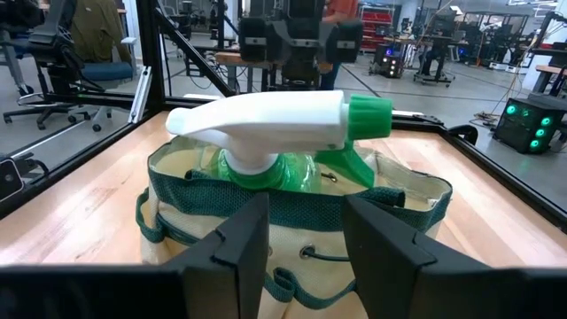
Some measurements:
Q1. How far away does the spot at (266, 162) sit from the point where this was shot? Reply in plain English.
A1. The camera's distance to the spot at (266, 162) comes out to 16 cm.

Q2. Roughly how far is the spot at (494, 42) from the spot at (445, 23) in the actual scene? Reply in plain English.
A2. As the crow flies, the spot at (494, 42) to the spot at (445, 23) is 82 cm.

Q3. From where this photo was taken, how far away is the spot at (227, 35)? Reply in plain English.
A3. From the lens, the spot at (227, 35) is about 225 cm away.

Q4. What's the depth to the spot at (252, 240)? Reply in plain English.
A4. Relative to the camera, the spot at (252, 240) sits at a depth of 7 cm.

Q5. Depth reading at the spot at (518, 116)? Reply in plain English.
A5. The camera sees the spot at (518, 116) at a depth of 288 cm.

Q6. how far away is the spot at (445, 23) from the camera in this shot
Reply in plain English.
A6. The distance from the camera to the spot at (445, 23) is 452 cm.

